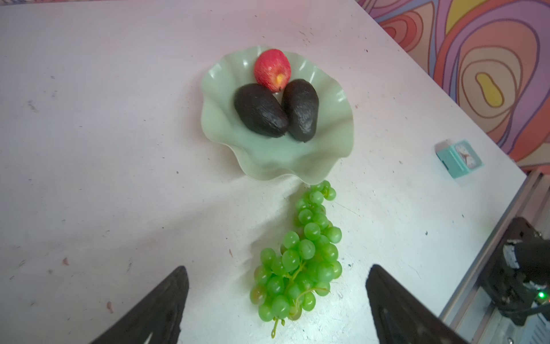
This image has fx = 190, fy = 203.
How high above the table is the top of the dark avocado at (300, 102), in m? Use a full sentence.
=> The top of the dark avocado at (300, 102) is 0.065 meters above the table.
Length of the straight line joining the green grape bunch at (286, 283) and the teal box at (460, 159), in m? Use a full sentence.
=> In the real scene, the green grape bunch at (286, 283) and the teal box at (460, 159) are separated by 0.404 meters, point to point.
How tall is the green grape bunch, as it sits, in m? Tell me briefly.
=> The green grape bunch rises 0.065 meters from the table.
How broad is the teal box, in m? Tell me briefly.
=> The true width of the teal box is 0.064 meters.
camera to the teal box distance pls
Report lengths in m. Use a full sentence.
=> From where the picture was taken, the teal box is about 0.372 meters away.
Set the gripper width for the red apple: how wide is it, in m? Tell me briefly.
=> The red apple is approximately 0.055 meters in width.
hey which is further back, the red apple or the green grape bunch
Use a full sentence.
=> Of the pair the red apple and the green grape bunch, the one farther out is the red apple.
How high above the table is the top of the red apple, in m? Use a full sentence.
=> The top of the red apple is 0.083 meters above the table.
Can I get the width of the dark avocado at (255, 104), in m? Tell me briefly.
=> In reality, the dark avocado at (255, 104) is 0.057 meters wide.
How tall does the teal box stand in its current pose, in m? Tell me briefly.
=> As it sits, the teal box is 0.032 meters tall.
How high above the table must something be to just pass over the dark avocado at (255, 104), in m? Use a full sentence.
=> The top of the dark avocado at (255, 104) is 0.059 meters above the table.
